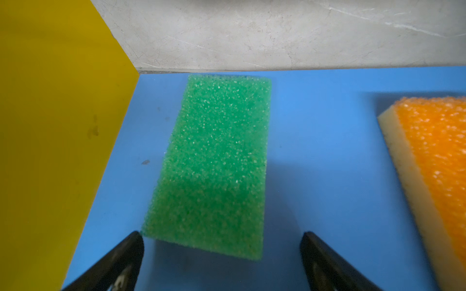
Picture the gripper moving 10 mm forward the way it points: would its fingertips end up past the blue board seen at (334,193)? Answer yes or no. no
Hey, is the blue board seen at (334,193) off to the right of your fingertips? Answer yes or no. yes
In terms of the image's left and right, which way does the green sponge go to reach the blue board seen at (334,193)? right
